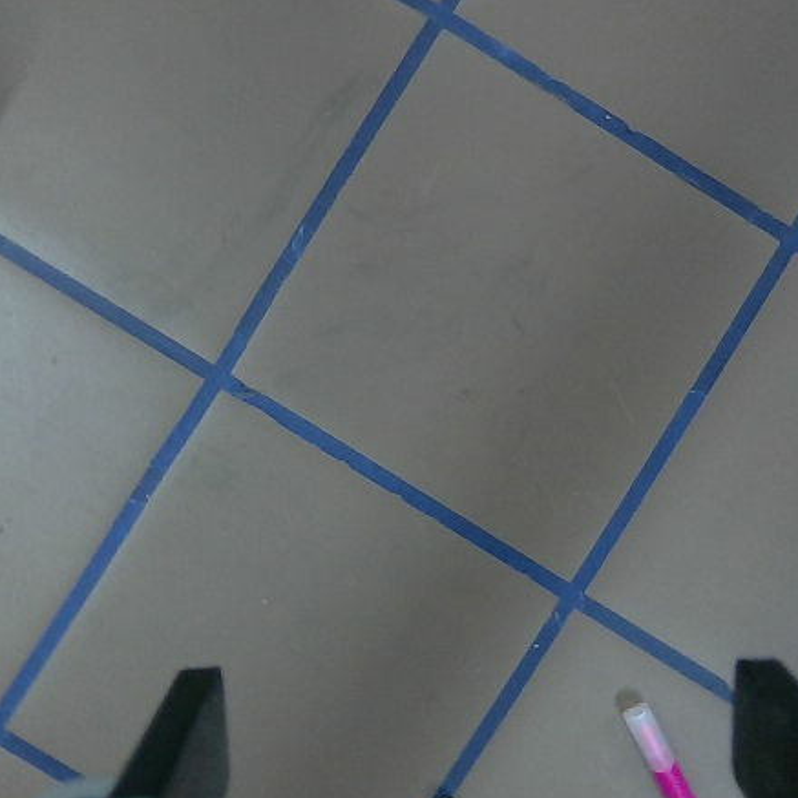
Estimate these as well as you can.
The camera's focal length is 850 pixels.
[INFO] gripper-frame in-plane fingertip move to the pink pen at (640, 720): right: 11.7 centimeters; down: 17.1 centimeters
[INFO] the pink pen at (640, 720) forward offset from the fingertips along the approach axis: 30.4 centimeters
